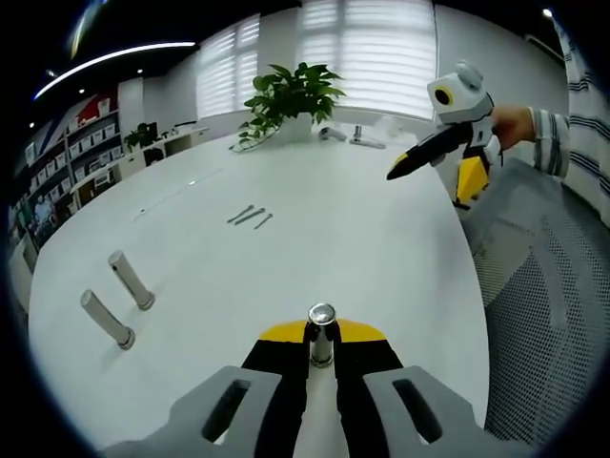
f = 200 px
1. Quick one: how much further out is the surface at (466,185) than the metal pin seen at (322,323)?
around 4 cm
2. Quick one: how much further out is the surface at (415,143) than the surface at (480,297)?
around 84 cm
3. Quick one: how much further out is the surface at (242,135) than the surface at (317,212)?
around 34 cm
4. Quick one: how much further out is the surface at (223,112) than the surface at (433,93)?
around 259 cm
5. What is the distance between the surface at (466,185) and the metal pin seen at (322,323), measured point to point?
around 16 cm
